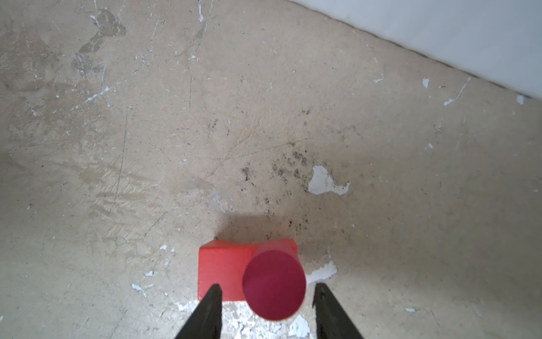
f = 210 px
Query: What is the distance between the camera and pixel x=267, y=172, in m?
Result: Pixel x=267, y=172 is at a depth of 0.165 metres.
Query: Where along the depth axis is pixel x=398, y=213, counting from the camera, in m?
Result: The estimated depth of pixel x=398, y=213 from the camera is 0.159 metres.
Query: If I drew a straight line from pixel x=267, y=172 to pixel x=398, y=213, how long would it be, in m?
Result: The Euclidean distance from pixel x=267, y=172 to pixel x=398, y=213 measures 0.101 metres.
Query: Pixel x=38, y=203 — depth, in m?
Result: The distance from the camera to pixel x=38, y=203 is 0.165 metres.
